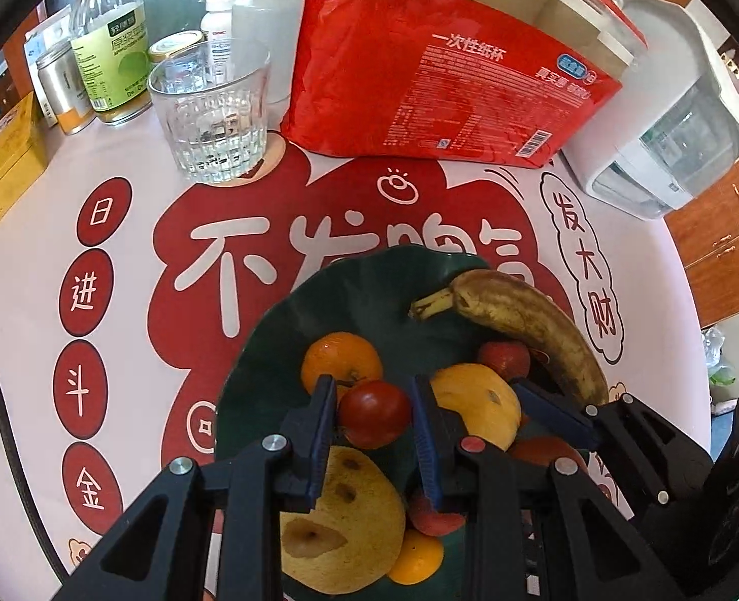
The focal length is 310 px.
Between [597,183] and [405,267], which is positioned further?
[597,183]

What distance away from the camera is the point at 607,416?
11.2cm

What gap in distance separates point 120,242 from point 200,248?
0.224 ft

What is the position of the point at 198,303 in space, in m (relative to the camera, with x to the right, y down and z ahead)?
(-0.104, 0.001, 0.170)

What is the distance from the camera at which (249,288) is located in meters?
0.181

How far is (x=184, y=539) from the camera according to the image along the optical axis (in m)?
0.044

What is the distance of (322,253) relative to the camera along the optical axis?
20.1cm

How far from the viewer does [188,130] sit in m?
0.153

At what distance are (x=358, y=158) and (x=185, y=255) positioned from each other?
0.153 metres

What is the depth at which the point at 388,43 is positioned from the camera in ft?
0.429

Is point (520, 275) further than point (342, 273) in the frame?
Yes

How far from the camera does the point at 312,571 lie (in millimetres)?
90

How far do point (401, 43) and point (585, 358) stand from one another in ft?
0.714

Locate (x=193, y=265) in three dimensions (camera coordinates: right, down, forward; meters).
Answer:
(-0.113, -0.023, 0.177)

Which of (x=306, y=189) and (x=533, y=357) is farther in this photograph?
(x=306, y=189)

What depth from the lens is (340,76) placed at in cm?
15.4

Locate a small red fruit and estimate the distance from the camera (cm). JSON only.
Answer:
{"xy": [375, 412], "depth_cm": 10.7}

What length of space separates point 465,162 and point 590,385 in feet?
0.727
